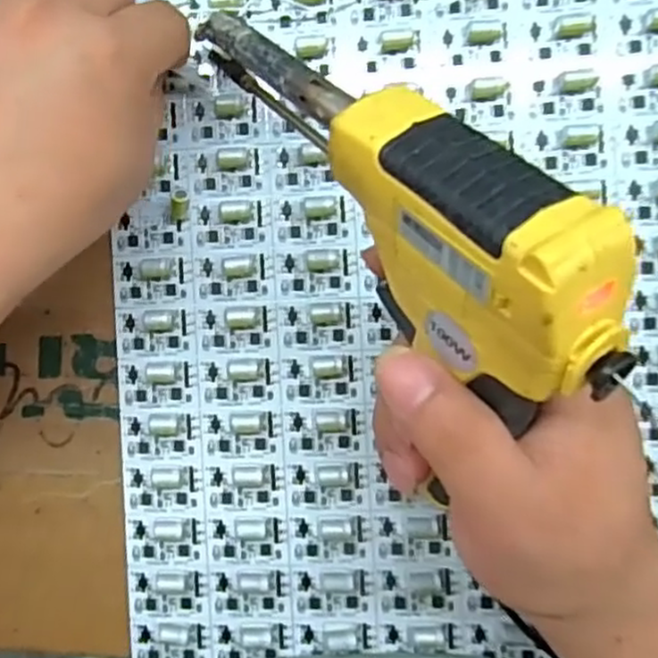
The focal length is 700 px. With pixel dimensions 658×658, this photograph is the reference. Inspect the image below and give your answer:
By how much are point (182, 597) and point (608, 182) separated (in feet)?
0.82

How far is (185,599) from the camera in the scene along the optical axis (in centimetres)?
31.1

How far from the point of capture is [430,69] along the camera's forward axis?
301 millimetres

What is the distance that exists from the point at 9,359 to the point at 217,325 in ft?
0.31

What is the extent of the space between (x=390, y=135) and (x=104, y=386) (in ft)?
0.58

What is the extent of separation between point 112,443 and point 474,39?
23.1 cm

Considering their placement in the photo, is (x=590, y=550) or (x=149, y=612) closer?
(x=590, y=550)

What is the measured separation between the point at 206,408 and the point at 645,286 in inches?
7.41

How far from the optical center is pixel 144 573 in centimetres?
30.8

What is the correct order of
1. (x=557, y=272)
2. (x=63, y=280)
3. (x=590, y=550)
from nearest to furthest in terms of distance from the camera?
(x=557, y=272) < (x=590, y=550) < (x=63, y=280)

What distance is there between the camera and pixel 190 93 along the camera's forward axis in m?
0.29

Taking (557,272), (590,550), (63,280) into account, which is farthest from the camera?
(63,280)

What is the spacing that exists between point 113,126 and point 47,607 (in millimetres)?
218

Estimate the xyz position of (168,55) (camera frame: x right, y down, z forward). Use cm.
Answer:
(-5.7, -9.6, 23.2)

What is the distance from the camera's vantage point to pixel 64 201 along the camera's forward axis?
0.678 ft

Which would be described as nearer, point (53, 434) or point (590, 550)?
point (590, 550)

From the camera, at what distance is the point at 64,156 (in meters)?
0.20

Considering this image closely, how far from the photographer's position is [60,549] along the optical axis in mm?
303

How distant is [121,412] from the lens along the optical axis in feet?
0.99

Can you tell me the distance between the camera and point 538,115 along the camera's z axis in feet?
1.01

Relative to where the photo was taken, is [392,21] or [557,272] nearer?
[557,272]

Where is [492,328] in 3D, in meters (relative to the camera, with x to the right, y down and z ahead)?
(0.040, -0.001, 0.195)

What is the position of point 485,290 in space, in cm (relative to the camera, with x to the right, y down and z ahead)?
(3.6, -1.0, 18.6)
